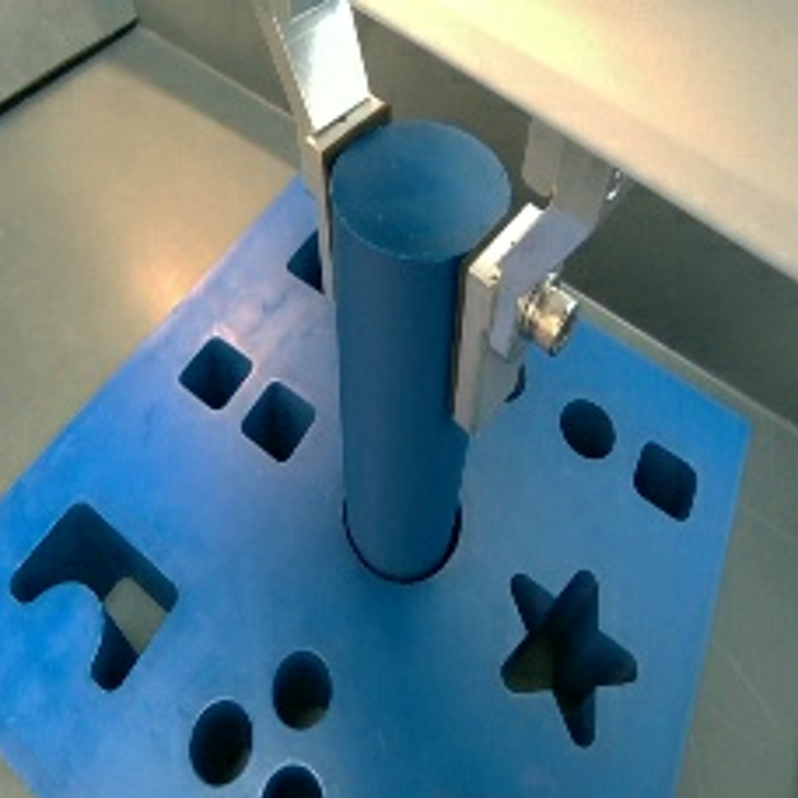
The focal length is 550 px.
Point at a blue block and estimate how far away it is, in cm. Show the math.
Position in the image: (278, 684)
Edge pixels: (8, 496), (703, 642)
Span in pixels = sqrt((703 - 8)**2 + (642 - 496)**2) = 710 px
Real span ~ 24.7 cm
Distance from the camera = focal length * real span / span in pixels = 550 * 24.7 / 710 = 19.1 cm
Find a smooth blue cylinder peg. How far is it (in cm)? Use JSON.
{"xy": [411, 201], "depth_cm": 11.6}
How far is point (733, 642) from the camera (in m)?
0.240
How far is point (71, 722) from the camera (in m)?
0.163
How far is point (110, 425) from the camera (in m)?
0.209
